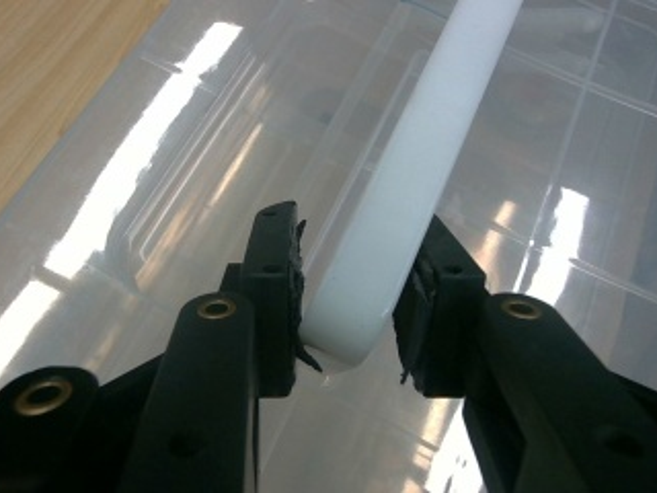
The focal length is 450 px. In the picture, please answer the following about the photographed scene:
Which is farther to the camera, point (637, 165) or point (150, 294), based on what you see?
point (637, 165)

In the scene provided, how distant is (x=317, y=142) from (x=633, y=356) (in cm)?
26.5

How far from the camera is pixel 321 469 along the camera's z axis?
0.265m

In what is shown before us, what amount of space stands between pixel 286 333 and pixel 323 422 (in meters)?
0.211

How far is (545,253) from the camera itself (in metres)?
0.324

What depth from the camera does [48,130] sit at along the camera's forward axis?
31.6 centimetres

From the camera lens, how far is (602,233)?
0.335 m

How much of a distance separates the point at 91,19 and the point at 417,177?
372 mm

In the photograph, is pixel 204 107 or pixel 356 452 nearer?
pixel 356 452

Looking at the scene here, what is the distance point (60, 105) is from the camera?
32.3cm

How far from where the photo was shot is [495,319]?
7.4cm

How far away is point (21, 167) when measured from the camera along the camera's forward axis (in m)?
0.304

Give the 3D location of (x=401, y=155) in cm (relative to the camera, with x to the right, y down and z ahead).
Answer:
(1.6, -2.0, 9.9)

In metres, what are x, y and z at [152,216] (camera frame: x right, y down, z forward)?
(-0.121, -0.021, 0.303)

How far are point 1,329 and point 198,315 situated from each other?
271mm

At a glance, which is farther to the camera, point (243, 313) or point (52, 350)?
point (52, 350)

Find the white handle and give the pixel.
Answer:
(409, 173)

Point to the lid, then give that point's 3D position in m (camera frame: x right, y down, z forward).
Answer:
[594,134], at (0.211, -0.089, 0.361)

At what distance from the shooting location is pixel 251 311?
0.075 metres
